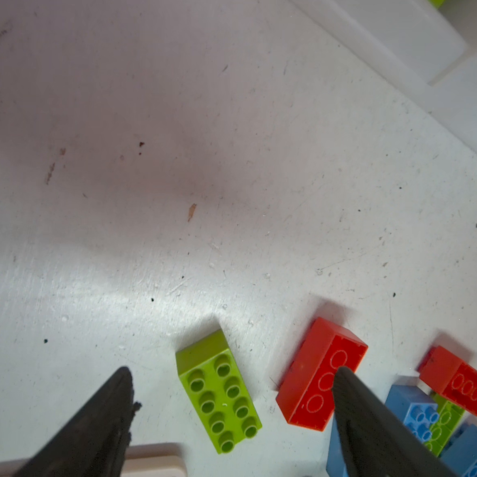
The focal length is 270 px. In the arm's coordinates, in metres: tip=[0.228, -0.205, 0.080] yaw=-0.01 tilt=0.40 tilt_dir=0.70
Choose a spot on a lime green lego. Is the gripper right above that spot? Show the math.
Lime green lego: pixel (210, 376)
Where the gripper would land: (192, 295)
Gap right in the picture ≈ 0.005 m
Gap up in the picture ≈ -0.040 m
Picture right, in the arm's axes = (cos(yaw), sin(yaw)) = (cos(-0.01), sin(-0.01)) = (1.000, -0.010)
Picture up, in the arm's axes = (-sin(yaw), cos(yaw)) = (0.010, 1.000)
Move = gap right × picture right + gap up × picture up = 0.005 × (1.000, -0.010) + (-0.040) × (0.010, 1.000) = (0.005, -0.040) m
Goal = tip + move = (0.228, -0.205) + (0.005, -0.040) = (0.233, -0.245) m
Length of the move = √(0.005² + (-0.040)²) = 0.040 m
Lined up (within 0.02 m)? 0.040 ≥ 0.02, so no
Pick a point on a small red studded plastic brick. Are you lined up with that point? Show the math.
Small red studded plastic brick: pixel (447, 374)
Where the gripper would land: (192, 295)
Gap right in the picture ≈ 0.197 m
Gap up in the picture ≈ -0.080 m
Picture right, in the arm's axes = (cos(yaw), sin(yaw)) = (cos(-0.01), sin(-0.01)) = (1.000, -0.010)
Picture up, in the arm's axes = (-sin(yaw), cos(yaw)) = (0.010, 1.000)
Move = gap right × picture right + gap up × picture up = 0.197 × (1.000, -0.010) + (-0.080) × (0.010, 1.000) = (0.196, -0.082) m
Goal = tip + move = (0.228, -0.205) + (0.196, -0.082) = (0.424, -0.287) m
Length of the move = √(0.196² + (-0.082)²) = 0.212 m
Lined up (within 0.02 m)? 0.212 ≥ 0.02, so no
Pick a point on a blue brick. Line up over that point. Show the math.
Blue brick: pixel (415, 408)
Where the gripper would land: (192, 295)
Gap right in the picture ≈ 0.172 m
Gap up in the picture ≈ -0.106 m
Picture right, in the arm's axes = (cos(yaw), sin(yaw)) = (cos(-0.01), sin(-0.01)) = (1.000, -0.010)
Picture up, in the arm's axes = (-sin(yaw), cos(yaw)) = (0.010, 1.000)
Move = gap right × picture right + gap up × picture up = 0.172 × (1.000, -0.010) + (-0.106) × (0.010, 1.000) = (0.171, -0.108) m
Goal = tip + move = (0.228, -0.205) + (0.171, -0.108) = (0.399, -0.313) m
Length of the move = √(0.171² + (-0.108)²) = 0.202 m
Lined up already (within 0.02 m)? 0.202 ≥ 0.02, so no
